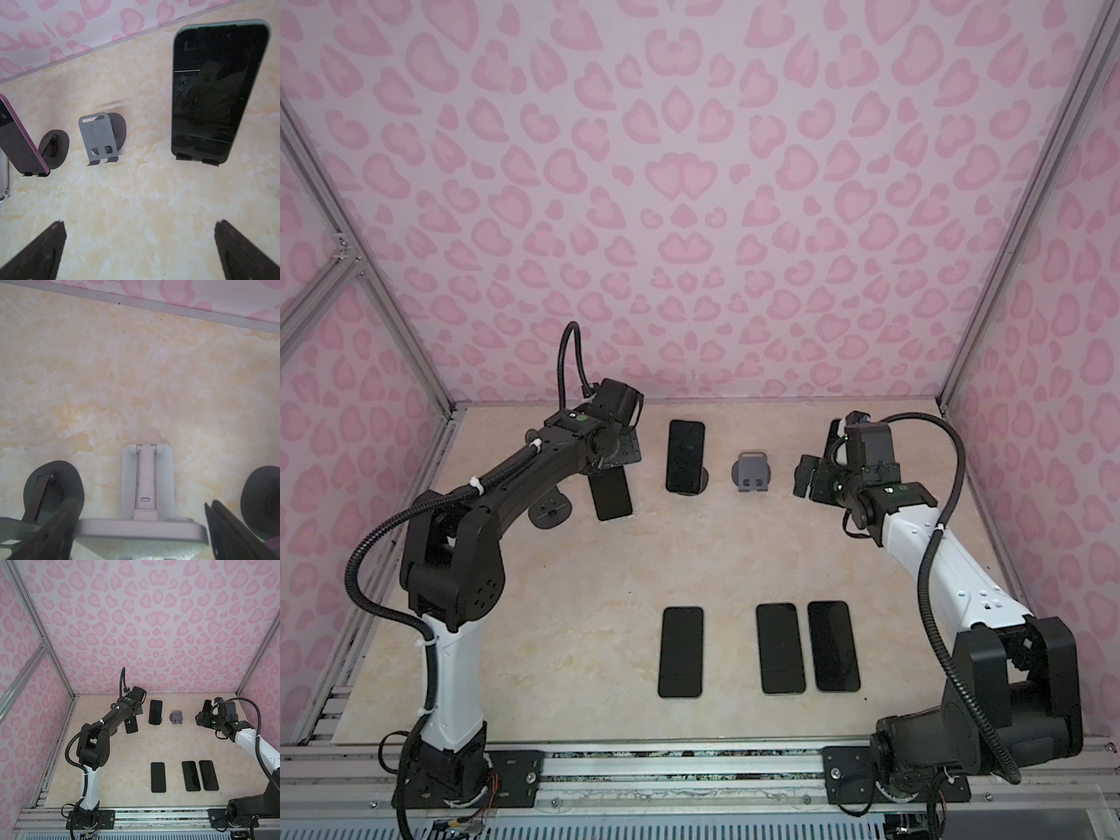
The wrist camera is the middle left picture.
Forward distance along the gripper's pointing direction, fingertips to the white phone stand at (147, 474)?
0.065 metres.
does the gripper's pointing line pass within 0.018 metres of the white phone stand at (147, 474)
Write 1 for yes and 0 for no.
0
